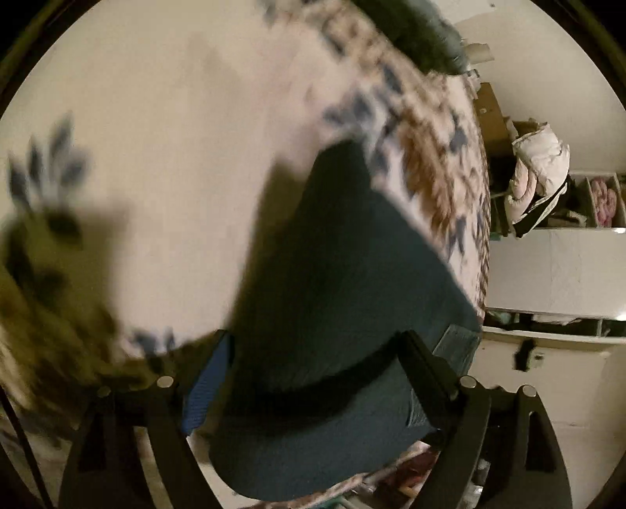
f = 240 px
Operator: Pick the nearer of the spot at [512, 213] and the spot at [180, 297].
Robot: The spot at [180, 297], by the look of it.
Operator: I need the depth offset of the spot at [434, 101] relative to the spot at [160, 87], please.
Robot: Approximately 16.6 cm.
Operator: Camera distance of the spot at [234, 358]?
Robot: Estimated at 10.0 cm.
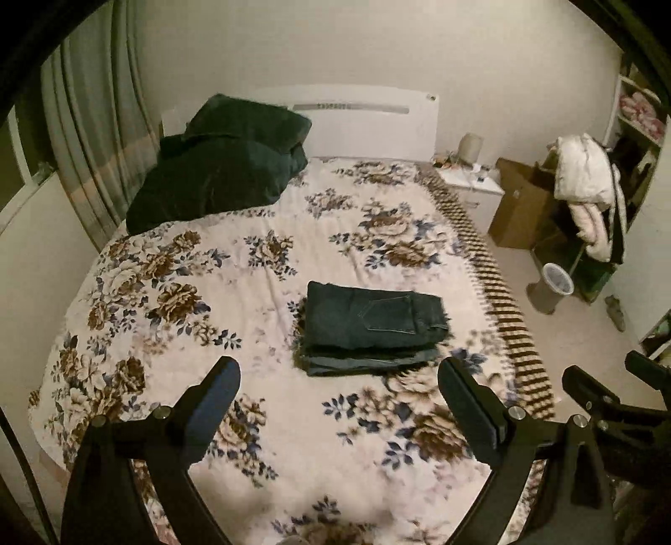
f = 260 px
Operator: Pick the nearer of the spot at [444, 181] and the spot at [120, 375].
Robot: The spot at [120, 375], by the look of it.
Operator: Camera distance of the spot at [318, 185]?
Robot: Estimated at 110.2 cm.
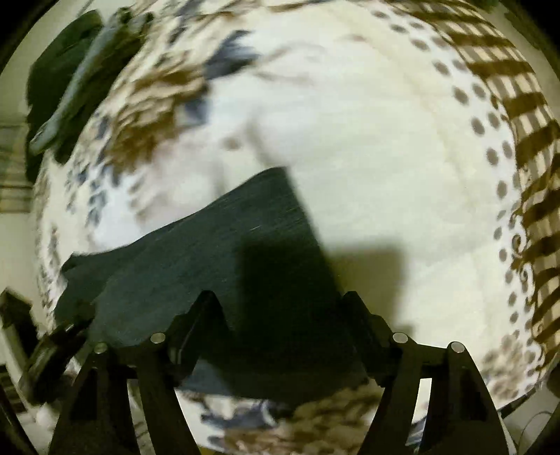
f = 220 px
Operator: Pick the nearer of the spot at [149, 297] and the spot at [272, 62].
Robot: The spot at [272, 62], by the look of it.
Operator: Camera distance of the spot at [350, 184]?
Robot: Estimated at 10.5 cm.
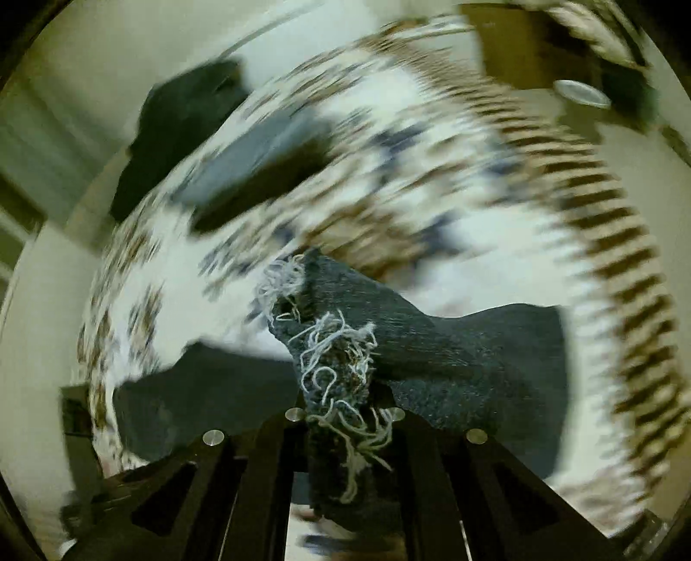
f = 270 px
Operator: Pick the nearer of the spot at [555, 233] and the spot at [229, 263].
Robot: The spot at [555, 233], by the look of it.
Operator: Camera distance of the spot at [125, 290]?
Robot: Estimated at 47.5 cm.
